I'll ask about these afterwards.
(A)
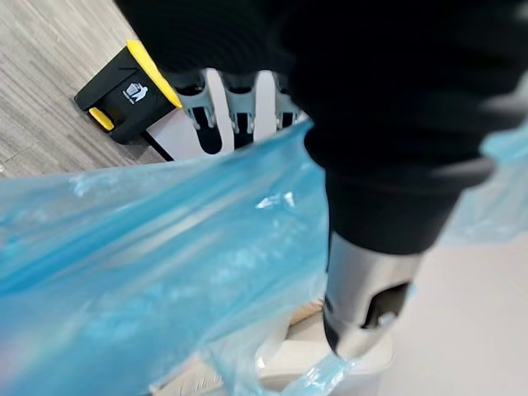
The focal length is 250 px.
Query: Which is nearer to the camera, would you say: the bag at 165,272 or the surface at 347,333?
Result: surface at 347,333
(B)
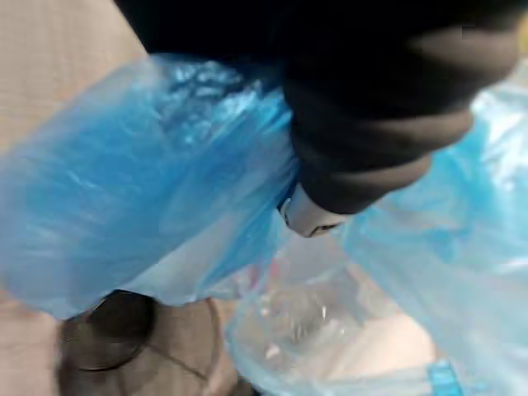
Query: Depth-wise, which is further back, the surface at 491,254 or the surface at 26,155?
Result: surface at 491,254
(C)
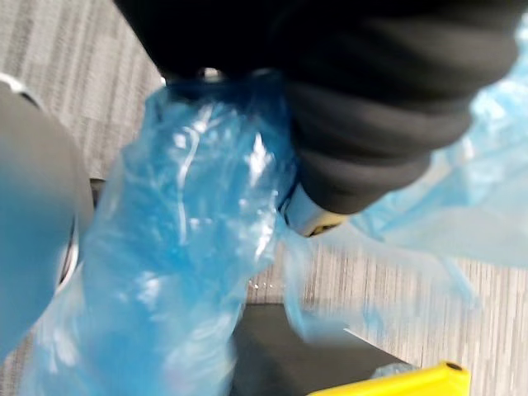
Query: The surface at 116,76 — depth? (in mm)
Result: 486
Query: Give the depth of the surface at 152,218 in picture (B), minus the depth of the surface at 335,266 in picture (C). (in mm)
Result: -657
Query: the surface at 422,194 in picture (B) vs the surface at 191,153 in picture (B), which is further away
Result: surface at 422,194 in picture (B)
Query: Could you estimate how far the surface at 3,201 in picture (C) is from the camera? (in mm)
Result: 120
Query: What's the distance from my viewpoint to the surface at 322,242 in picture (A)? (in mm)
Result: 181
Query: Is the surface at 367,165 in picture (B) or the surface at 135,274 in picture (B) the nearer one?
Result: surface at 367,165 in picture (B)
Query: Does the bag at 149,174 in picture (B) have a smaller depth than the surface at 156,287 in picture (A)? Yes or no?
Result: yes
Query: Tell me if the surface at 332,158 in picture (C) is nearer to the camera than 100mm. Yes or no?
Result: yes
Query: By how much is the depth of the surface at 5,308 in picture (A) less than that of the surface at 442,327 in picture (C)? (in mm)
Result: 869
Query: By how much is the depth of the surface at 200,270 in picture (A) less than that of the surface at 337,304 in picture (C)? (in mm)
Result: 602
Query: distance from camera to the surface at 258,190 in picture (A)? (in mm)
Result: 137
